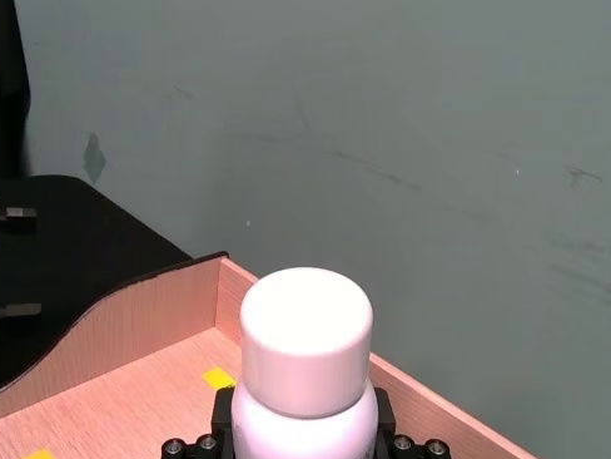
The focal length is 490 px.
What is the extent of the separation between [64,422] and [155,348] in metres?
0.071

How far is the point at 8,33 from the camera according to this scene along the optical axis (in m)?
0.783

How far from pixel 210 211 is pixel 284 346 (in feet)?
1.478

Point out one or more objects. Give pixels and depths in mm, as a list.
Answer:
- facial cleanser (306, 378): 119 mm
- tiered storage box (70, 415): 245 mm

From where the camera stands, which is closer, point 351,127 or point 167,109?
point 351,127

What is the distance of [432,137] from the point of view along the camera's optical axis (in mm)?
354

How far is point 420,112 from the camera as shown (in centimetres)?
35.7

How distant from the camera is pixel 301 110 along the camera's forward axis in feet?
1.415

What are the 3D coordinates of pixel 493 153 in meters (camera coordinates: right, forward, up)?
(0.122, 0.328, 0.049)

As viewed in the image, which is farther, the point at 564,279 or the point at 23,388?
the point at 564,279

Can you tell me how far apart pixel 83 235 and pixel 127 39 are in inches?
9.57

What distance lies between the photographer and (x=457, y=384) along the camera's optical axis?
0.383 meters

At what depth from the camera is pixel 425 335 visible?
1.293 feet

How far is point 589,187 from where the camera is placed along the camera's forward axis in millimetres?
296

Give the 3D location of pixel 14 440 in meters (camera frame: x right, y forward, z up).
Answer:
(-0.142, 0.226, -0.103)

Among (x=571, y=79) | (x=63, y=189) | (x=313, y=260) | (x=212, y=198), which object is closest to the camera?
(x=571, y=79)

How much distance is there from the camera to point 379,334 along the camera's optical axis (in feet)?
1.392

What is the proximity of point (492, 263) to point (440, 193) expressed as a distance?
61mm
